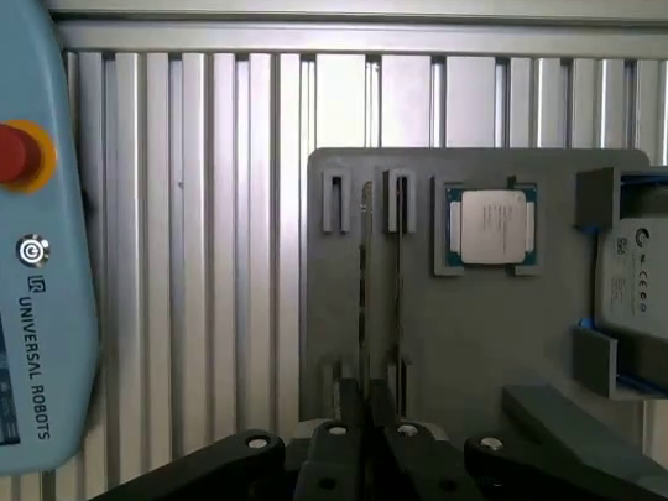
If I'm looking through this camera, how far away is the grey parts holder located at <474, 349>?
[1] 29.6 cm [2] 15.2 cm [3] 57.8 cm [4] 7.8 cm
1
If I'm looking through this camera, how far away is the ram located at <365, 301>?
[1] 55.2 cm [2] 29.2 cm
2
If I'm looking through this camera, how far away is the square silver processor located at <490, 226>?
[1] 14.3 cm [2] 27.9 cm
2
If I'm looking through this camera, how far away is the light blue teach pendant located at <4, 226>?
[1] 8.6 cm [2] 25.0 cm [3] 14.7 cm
2
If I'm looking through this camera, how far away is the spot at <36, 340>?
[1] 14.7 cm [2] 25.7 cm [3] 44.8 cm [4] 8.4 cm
2
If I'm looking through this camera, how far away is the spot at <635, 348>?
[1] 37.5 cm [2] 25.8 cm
2
